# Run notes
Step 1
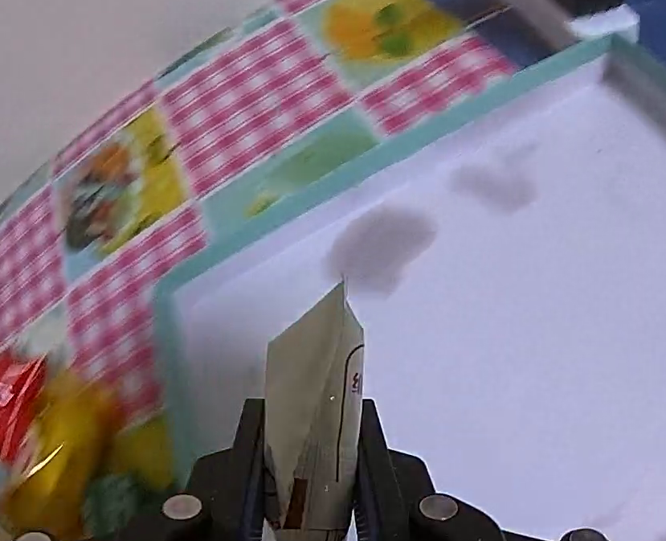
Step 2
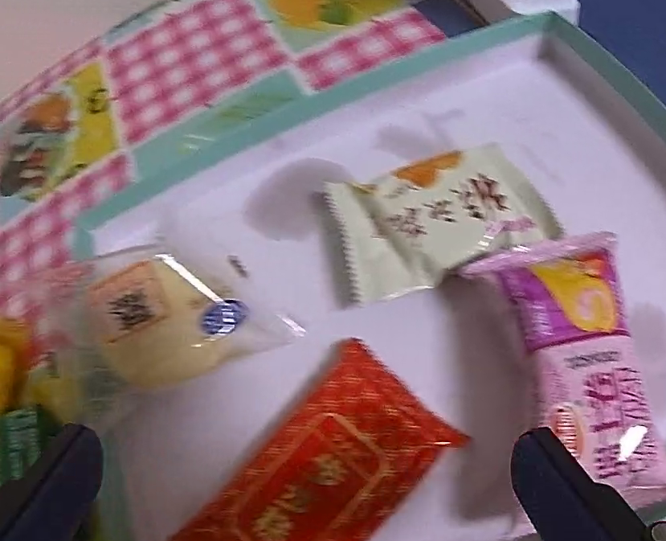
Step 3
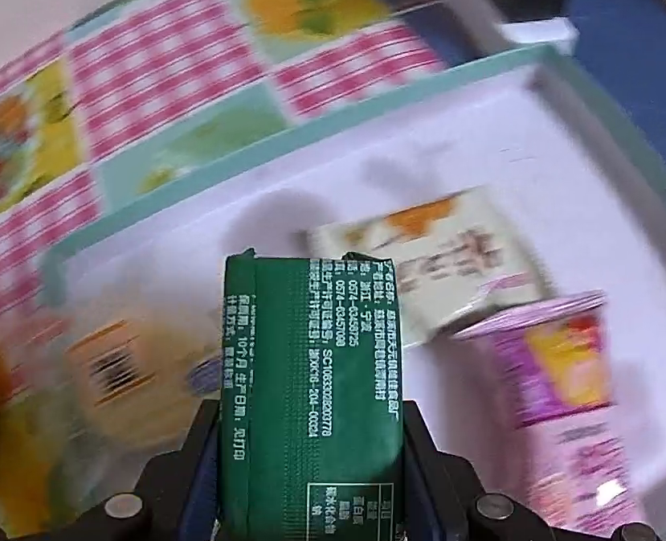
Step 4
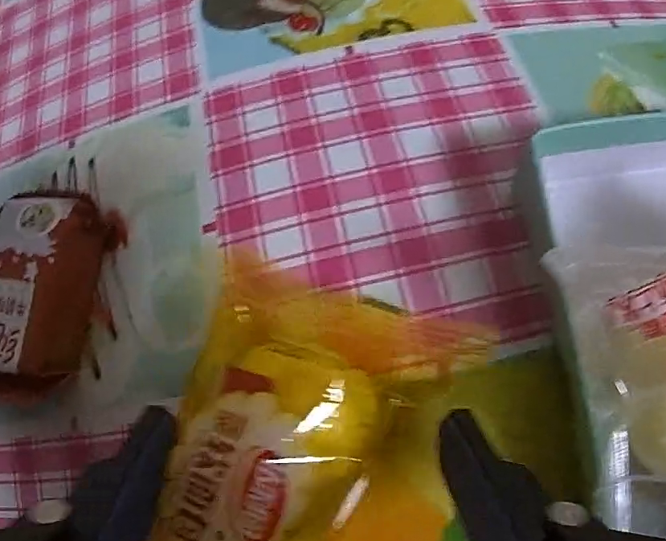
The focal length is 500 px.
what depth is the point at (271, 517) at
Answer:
8.8 centimetres
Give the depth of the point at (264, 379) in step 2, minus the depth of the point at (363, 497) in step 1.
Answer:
12.1 centimetres
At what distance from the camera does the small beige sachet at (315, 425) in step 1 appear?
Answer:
8.9 centimetres
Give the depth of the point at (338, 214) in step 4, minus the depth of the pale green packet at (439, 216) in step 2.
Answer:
-3.7 centimetres
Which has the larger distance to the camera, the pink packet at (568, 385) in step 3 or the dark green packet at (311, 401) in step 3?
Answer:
the pink packet
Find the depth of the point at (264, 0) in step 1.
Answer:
39.1 centimetres
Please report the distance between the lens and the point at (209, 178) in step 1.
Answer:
32.1 centimetres
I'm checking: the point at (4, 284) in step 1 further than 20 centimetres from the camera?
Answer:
yes
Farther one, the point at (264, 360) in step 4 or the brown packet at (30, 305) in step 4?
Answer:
the brown packet at (30, 305) in step 4
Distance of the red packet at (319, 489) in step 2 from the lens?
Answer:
16.7 centimetres
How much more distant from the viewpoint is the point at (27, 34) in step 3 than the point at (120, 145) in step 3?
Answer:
4.4 centimetres
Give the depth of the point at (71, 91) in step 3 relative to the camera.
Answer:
30.3 centimetres
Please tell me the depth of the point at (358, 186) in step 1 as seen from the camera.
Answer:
24.9 centimetres
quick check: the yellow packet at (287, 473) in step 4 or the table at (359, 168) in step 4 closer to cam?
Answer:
the yellow packet
